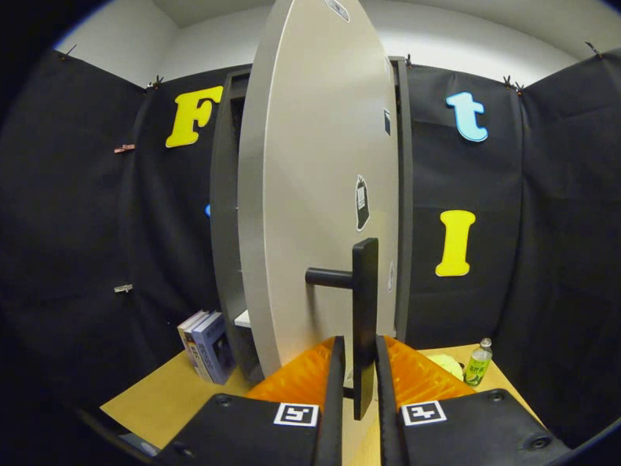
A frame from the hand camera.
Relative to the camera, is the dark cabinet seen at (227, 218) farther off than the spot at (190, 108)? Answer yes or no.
No
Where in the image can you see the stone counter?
I'd need a view that shows the stone counter, and this one doesn't.
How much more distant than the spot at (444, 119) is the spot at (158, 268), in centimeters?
14.9 cm
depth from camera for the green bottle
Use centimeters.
50.3 cm
